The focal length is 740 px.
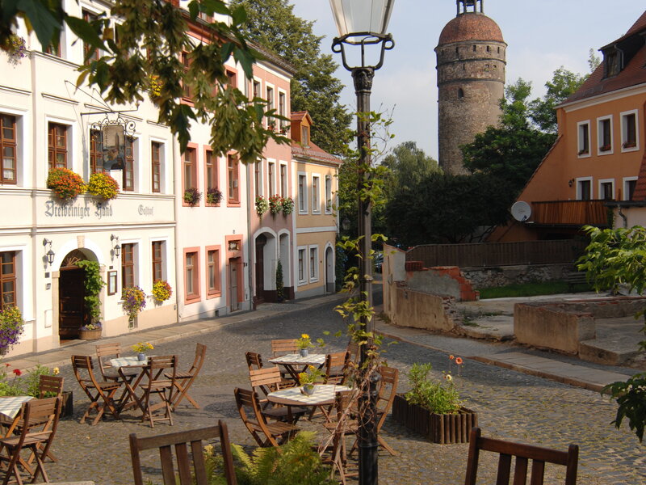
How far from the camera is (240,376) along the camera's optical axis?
14.9 metres

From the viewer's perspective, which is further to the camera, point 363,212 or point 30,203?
point 30,203

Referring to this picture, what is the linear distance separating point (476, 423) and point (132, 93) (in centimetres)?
667

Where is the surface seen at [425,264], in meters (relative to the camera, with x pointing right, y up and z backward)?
(4.63, -1.00, -33.12)

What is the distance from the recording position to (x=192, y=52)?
15.6 ft

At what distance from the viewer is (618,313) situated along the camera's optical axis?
19.5 m

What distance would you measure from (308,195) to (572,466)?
113 feet

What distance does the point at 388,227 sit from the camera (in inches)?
1642

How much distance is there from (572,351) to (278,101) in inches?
896

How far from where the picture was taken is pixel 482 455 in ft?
28.3

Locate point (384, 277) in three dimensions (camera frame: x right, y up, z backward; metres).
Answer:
(2.25, -1.28, -26.81)

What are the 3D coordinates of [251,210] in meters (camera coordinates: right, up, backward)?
(-3.10, 1.38, -31.91)

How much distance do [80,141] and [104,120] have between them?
119 cm

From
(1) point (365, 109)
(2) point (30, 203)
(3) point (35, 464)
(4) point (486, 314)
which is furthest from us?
(4) point (486, 314)

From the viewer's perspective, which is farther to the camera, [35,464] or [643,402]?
[35,464]

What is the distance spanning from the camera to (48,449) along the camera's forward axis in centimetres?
827

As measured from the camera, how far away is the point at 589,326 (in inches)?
634

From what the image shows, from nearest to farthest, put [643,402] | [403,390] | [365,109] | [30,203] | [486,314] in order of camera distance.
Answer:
[643,402] < [365,109] < [403,390] < [30,203] < [486,314]

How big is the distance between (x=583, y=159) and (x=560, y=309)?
2298cm

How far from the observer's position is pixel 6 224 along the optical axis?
18062 mm

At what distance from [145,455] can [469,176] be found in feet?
116

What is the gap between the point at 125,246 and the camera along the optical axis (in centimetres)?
2342

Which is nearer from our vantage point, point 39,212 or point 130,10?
point 130,10
